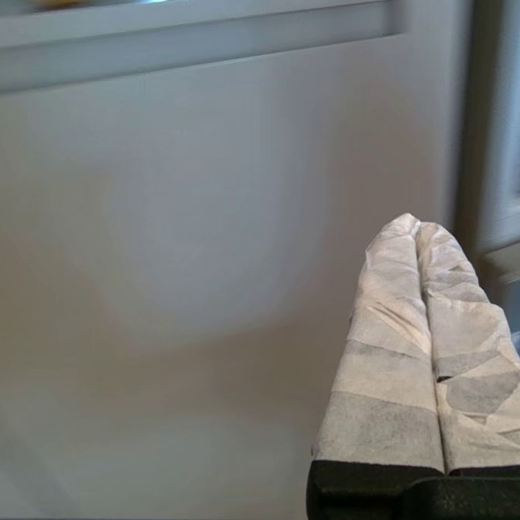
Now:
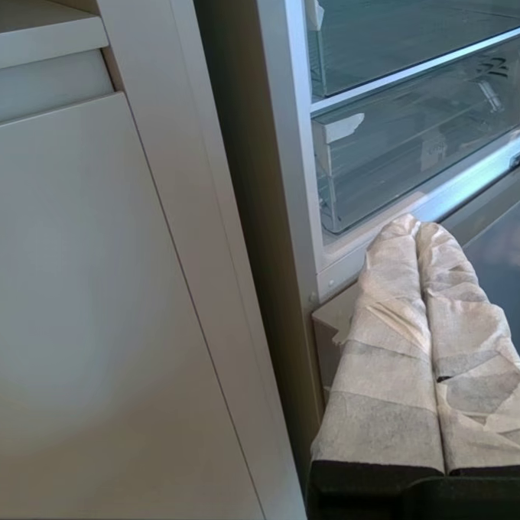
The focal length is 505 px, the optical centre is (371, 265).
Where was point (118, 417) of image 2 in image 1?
[326, 293]
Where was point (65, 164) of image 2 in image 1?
[350, 84]
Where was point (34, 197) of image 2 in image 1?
[325, 104]
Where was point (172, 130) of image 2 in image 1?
[423, 72]
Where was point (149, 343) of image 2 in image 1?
[361, 241]
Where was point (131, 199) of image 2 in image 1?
[382, 121]
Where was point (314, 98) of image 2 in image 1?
out of view
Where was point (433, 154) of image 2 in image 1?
out of view
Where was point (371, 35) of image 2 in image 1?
out of view
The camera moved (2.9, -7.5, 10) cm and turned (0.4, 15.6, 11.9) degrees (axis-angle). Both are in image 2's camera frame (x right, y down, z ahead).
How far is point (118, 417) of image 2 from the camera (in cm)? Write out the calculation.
Same point in image 1: (326, 293)
Lens distortion: small
Corrected for the turn = (326, 293) rotated by (-0.4, -15.6, -11.9) degrees = (189, 323)
Disparity in y = 323 - 417 = -94 px
Pixels from centre = 323 - 265 = 58 px
Depth = (focal length × move down - pixels from centre × move ahead) / disparity = (505 × (-7.5) - 58 × 10) / (-94) = (-3787.5 - 580) / (-94) = -4367.5 / (-94) = 46.5 cm
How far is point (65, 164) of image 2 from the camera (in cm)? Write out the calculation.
Same point in image 1: (350, 84)
Lens distortion: small
Corrected for the turn = (350, 84) rotated by (-0.4, -15.6, -11.9) degrees = (168, 101)
Disparity in x = 168 - 65 = 103 px
Pixels from centre = 168 - 371 = -203 px
Depth = (focal length × move right - pixels from centre × move ahead) / disparity = (505 × 2.9 - (-203) × 10) / 103 = (1464.5 - (-2030)) / 103 = 3494.5 / 103 = 33.9 cm
